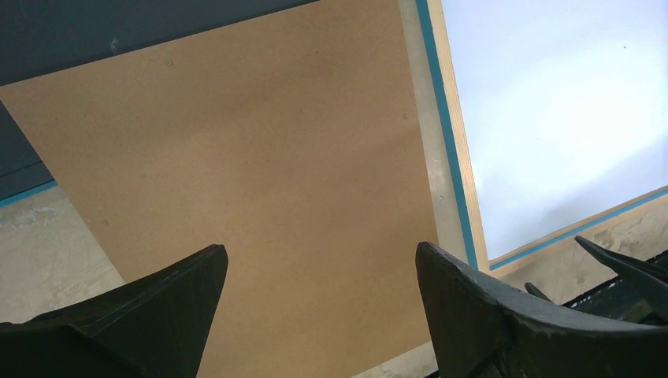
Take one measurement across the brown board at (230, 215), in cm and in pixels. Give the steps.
Physical span ≈ 30.2 cm
Opposite edges: (104, 250), (425, 164)
Span in the image = √((425 − 104)² + (250 − 164)²) = 332 px
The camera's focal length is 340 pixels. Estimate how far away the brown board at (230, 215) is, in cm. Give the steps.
Distance = focal length × physical span ÷ span in the image = 340 × 30.2 ÷ 332 = 30.9 cm
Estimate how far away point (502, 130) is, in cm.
38.8
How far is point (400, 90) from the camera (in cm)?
30.9
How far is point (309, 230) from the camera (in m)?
0.333
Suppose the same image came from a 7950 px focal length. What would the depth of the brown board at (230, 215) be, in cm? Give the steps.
Distance = focal length × physical span ÷ span in the image = 7950 × 30.2 ÷ 332 = 723.2 cm
